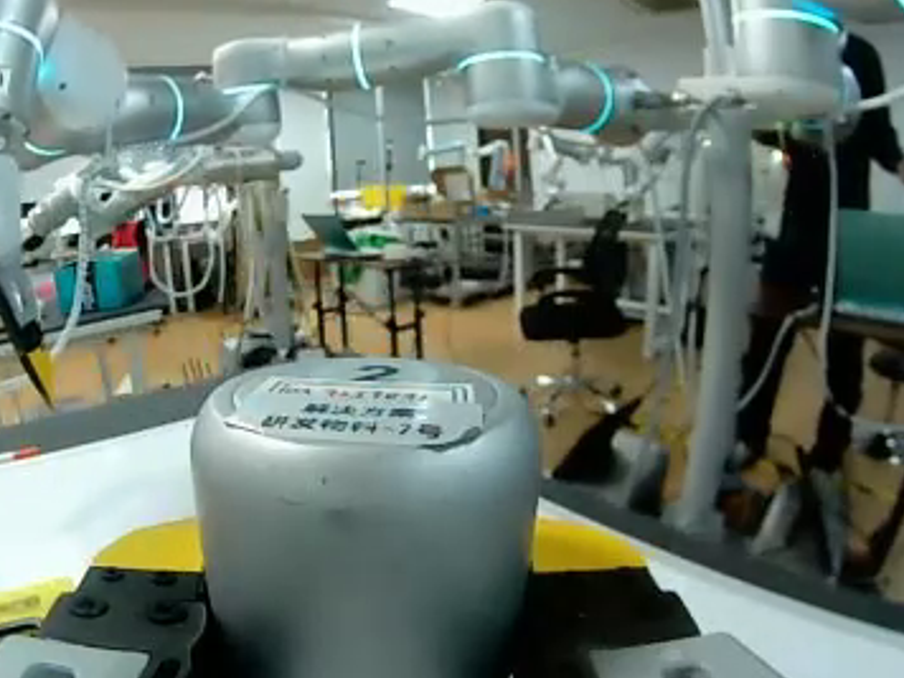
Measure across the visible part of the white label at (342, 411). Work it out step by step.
True span ≈ 3.3 cm
Edge pixels: (237, 408), (481, 416)
Apparent span = √((481 - 237)² + (416 - 408)²) = 244 px
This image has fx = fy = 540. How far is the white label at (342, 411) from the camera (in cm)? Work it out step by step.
Depth = focal length · true span / apparent span = 540 · 3.3 / 244 = 7.3 cm
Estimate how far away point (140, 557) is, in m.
0.080
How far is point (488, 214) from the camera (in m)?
4.513
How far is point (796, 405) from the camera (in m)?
1.720
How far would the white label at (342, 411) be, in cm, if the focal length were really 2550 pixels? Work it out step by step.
Depth = focal length · true span / apparent span = 2550 · 3.3 / 244 = 34.5 cm
